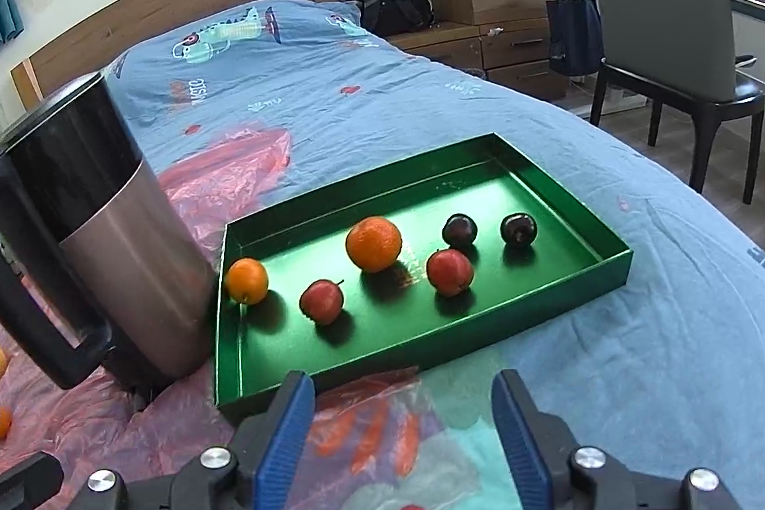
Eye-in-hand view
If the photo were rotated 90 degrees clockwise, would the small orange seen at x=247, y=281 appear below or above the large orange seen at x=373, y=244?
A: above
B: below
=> A
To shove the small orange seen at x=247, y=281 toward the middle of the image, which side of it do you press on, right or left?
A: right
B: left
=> B
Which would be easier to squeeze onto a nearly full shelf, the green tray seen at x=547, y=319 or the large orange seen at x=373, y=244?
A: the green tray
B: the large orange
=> B
